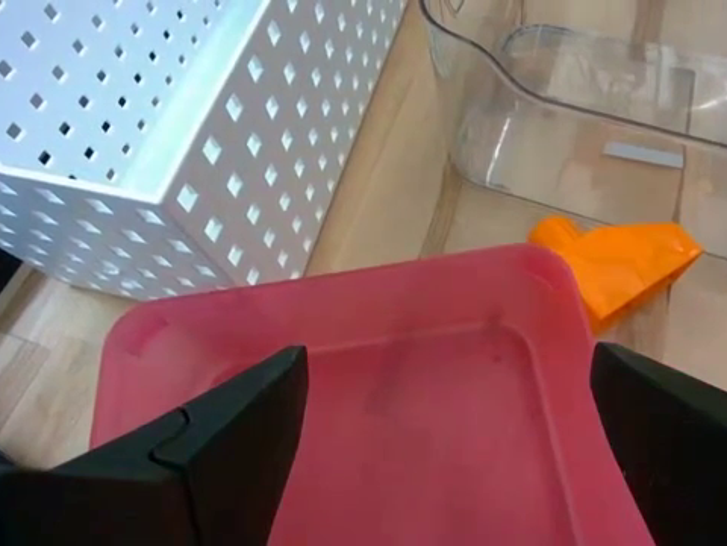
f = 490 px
**aim check on the pink tray at column 376, row 325, tolerance 2 centimetres**
No

**Estimate how far the orange brick at column 620, row 264 sits to the left or right of the gripper tips. Use a full sentence.**
The left/right displacement of the orange brick at column 620, row 264 relative to the tool tip is 8.8 centimetres right.

**Which horizontal and vertical shift centers the end effector on the white perforated basket at column 149, row 122? Use a full sentence.**
Relative to where the gripper currently aims, the white perforated basket at column 149, row 122 lies 18.1 centimetres left and 4.2 centimetres up.

**What's the approach-axis offset to the pink tray at column 376, row 325 from the fingertips? Use a full sentence.**
Counting only the direction the gripper points, the pink tray at column 376, row 325 is ahead of the jaw tips by 12.1 centimetres.

**Ignoring left-right and up-down, how far ahead of the fingers along the tool axis is the white perforated basket at column 149, row 122? Use a full sentence.**
The remaining forward travel before the fingers are even with the white perforated basket at column 149, row 122 is 23.8 centimetres.

